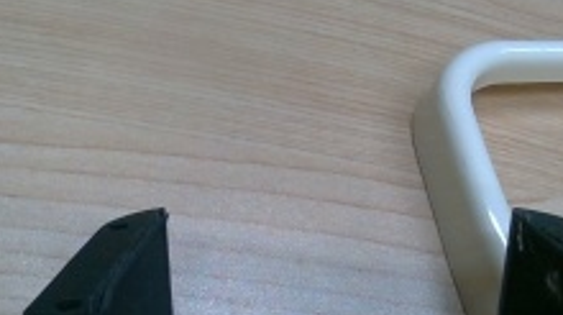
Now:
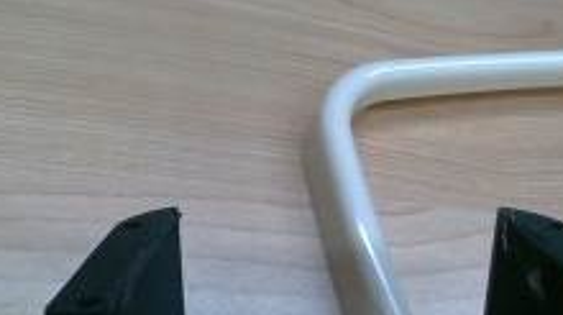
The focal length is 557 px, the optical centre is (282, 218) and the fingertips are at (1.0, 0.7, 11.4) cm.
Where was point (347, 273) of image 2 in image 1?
[469, 258]
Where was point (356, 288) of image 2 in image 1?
[480, 274]
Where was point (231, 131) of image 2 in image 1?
[336, 105]
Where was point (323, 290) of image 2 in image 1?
[437, 275]
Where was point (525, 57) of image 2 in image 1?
out of view
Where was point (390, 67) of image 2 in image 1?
[509, 47]
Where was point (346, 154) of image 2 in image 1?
[470, 132]
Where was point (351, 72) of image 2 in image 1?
[469, 50]
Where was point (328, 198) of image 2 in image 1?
[449, 177]
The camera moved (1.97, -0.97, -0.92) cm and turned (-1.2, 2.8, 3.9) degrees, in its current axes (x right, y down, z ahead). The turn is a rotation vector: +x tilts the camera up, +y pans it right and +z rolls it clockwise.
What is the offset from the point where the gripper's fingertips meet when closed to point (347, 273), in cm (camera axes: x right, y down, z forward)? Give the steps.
Match in image 1: (469, 258)
Lens distortion: small
With the camera's turn undone = (469, 258) rotated by (1.2, -2.8, -3.9) degrees = (441, 234)
Parallax in x = 441 - 347 = 94 px
Pixels from centre = 441 - 282 = 159 px
Depth = (focal length * move right - pixels from centre * move ahead) / parallax = (557 * 1.97 - 159 * (-0.92)) / 94 = (1097.29 - (-146.28)) / 94 = 1243.57 / 94 = 13.2 cm
Right of the camera = (x - centre x) * depth / focal length = (347 - 282) * 13.2 / 557 = 1.5 cm
Down from the camera = (y - centre y) * depth / focal length = (273 - 218) * 13.2 / 557 = 1.3 cm
From the fingertips = (right, down, depth) - fingertips = (1.5, 1.3, 13.2) - (1.0, 0.7, 11.4) = (0.5, 0.6, 1.8) cm
Is that point where the fingertips would close? no
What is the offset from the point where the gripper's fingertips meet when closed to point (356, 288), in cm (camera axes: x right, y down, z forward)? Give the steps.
Match in image 1: (480, 274)
Lens distortion: small
With the camera's turn undone = (480, 274) rotated by (1.2, -2.8, -3.9) degrees = (452, 249)
Parallax in x = 452 - 356 = 96 px
Pixels from centre = 452 - 282 = 170 px
Depth = (focal length * move right - pixels from centre * move ahead) / parallax = (557 * 1.97 - 170 * (-0.92)) / 96 = (1097.29 - (-156.4)) / 96 = 1253.69 / 96 = 13.1 cm
Right of the camera = (x - centre x) * depth / focal length = (356 - 282) * 13.1 / 557 = 1.7 cm
Down from the camera = (y - centre y) * depth / focal length = (288 - 218) * 13.1 / 557 = 1.6 cm
From the fingertips = (right, down, depth) - fingertips = (1.7, 1.6, 13.1) - (1.0, 0.7, 11.4) = (0.7, 0.9, 1.7) cm
Is that point where the fingertips would close? maybe
